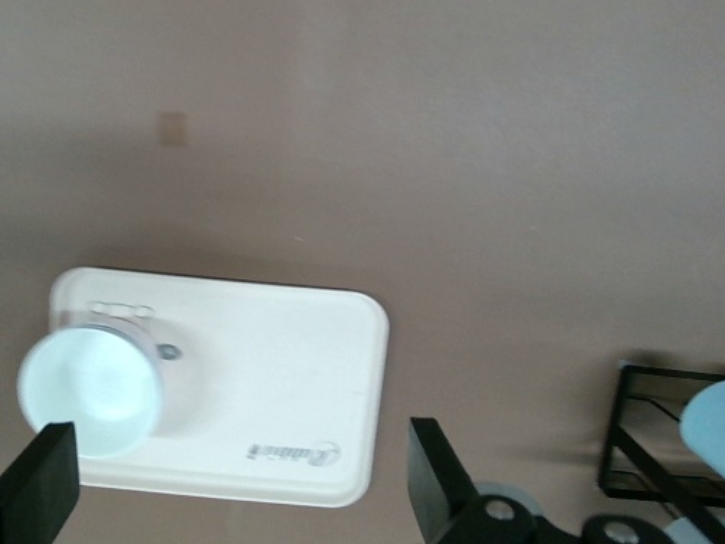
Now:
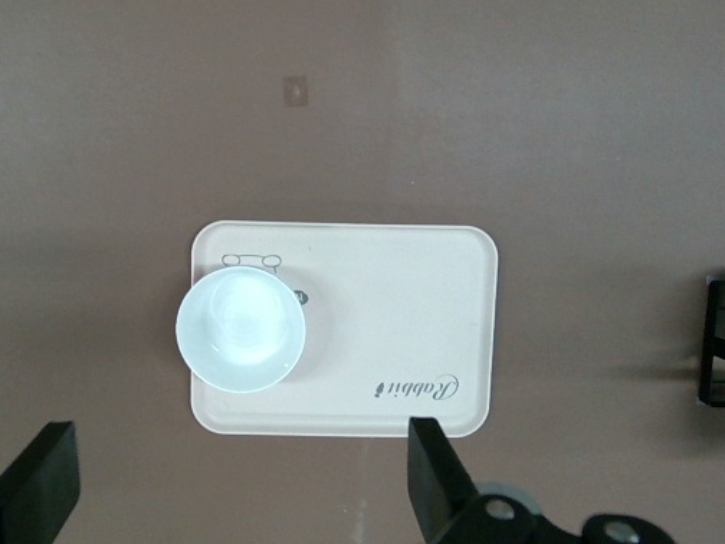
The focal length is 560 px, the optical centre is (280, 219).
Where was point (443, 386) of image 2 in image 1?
[322, 453]
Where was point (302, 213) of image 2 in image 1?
[177, 263]
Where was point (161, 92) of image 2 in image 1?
[23, 121]
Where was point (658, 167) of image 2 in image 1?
[578, 239]
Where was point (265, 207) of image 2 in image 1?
[136, 254]
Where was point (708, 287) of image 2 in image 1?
[620, 371]
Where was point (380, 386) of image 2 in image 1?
[254, 448]
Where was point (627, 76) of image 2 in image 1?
[553, 136]
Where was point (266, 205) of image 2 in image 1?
[137, 251]
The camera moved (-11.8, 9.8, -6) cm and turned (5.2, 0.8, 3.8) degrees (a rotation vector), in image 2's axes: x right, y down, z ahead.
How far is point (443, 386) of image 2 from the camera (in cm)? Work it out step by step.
Same point in image 1: (322, 453)
Lens distortion: small
With the camera's turn undone = (322, 453) rotated by (-5.2, -0.8, -3.8) degrees = (334, 512)
Shift in y = 512 - 386 = 126 px
Pixels from centre = 512 - 219 = 293 px
Depth = (focal length * move down - pixels from centre * move ahead) / shift = (560 * 9.8 - 293 * (-6)) / 126 = (5488 - (-1758)) / 126 = 7246 / 126 = 57.5 cm
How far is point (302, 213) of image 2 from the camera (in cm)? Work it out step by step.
Same point in image 1: (177, 263)
Lens distortion: small
With the camera's turn undone = (177, 263) rotated by (-5.2, -0.8, -3.8) degrees = (173, 322)
Shift in x = 173 - 302 = -129 px
Pixels from centre = 173 - 280 = -107 px
Depth = (focal length * move right - pixels from centre * move ahead) / shift = (560 * (-11.8) - (-107) * (-6)) / (-129) = (-6608 - 642) / (-129) = -7250 / (-129) = 56.2 cm
